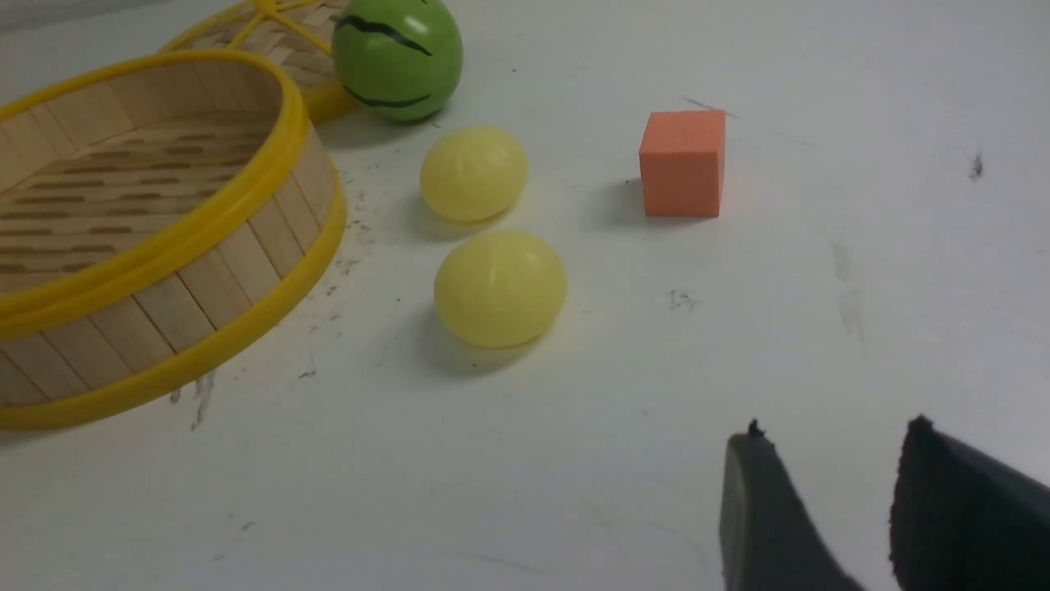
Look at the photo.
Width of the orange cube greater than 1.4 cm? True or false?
True.
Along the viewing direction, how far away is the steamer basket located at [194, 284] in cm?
30.7
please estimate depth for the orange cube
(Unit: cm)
32.1
